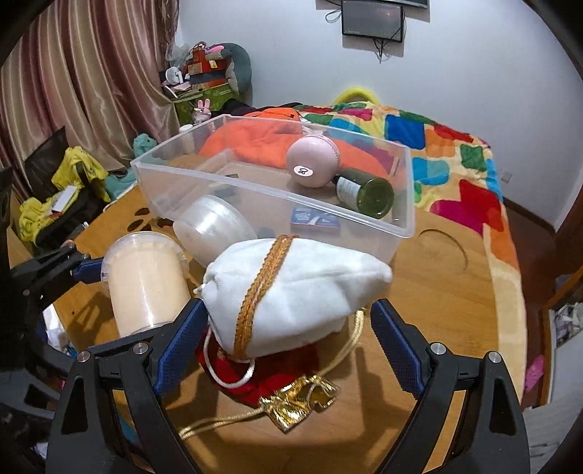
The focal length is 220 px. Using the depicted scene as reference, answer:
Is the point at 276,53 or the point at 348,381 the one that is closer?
the point at 348,381

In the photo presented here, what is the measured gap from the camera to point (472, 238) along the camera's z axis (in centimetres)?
22.1

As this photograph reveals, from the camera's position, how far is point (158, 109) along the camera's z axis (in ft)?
4.588

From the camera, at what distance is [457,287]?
17.3 centimetres

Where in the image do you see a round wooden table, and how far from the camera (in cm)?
(455,291), 17.0 cm

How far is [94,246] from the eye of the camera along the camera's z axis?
0.684 ft

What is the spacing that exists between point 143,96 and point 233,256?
199.5cm

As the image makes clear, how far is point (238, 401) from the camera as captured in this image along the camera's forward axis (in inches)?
4.50

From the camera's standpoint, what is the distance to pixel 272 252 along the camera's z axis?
0.334ft

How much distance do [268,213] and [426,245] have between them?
178 mm

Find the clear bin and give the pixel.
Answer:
(204, 178)

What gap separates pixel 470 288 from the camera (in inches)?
6.70

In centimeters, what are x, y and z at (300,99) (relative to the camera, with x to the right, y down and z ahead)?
(10.8, -112.8, 152.5)

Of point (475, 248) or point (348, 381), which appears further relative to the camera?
point (475, 248)

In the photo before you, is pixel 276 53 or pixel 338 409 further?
pixel 276 53

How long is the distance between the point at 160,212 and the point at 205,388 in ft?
0.647

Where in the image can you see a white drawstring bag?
[302,291]

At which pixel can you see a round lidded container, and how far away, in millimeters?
(215, 228), 140 millimeters

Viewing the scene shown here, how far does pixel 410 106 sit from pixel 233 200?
1.654 meters

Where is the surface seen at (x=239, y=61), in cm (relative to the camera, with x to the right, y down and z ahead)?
(-37.4, -142.2, 131.9)

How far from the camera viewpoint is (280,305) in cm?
8.5
